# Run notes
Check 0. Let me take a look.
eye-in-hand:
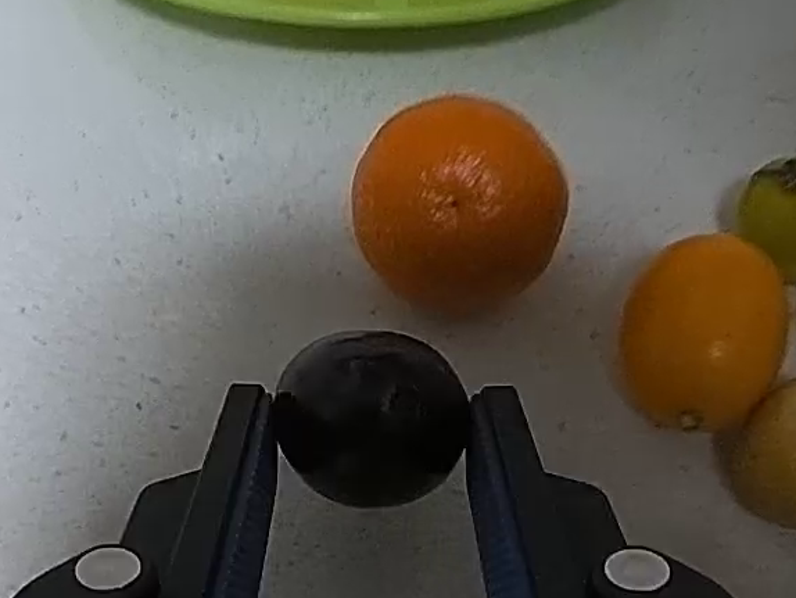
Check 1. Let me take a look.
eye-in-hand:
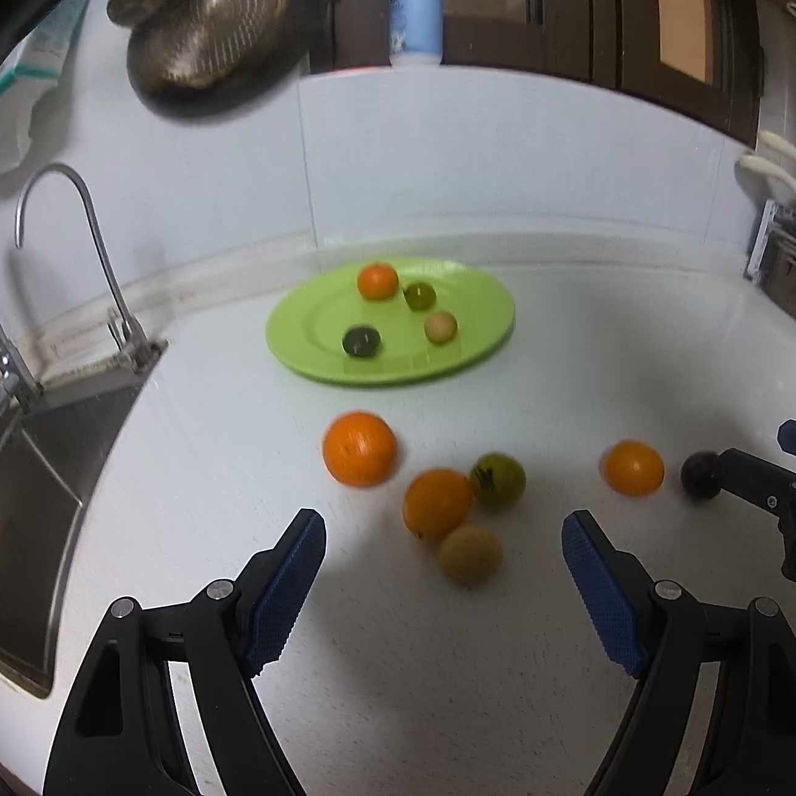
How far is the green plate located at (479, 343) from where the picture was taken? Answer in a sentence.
In camera coordinates, the green plate located at (479, 343) has a depth of 28 cm.
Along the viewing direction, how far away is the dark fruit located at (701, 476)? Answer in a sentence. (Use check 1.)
The distance from the camera to the dark fruit located at (701, 476) is 18 cm.
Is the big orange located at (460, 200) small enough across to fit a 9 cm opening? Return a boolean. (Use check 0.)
True
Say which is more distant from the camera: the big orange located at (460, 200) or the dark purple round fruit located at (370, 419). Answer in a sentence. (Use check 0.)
Of the big orange located at (460, 200) and the dark purple round fruit located at (370, 419), the more remote from the camera is the big orange.
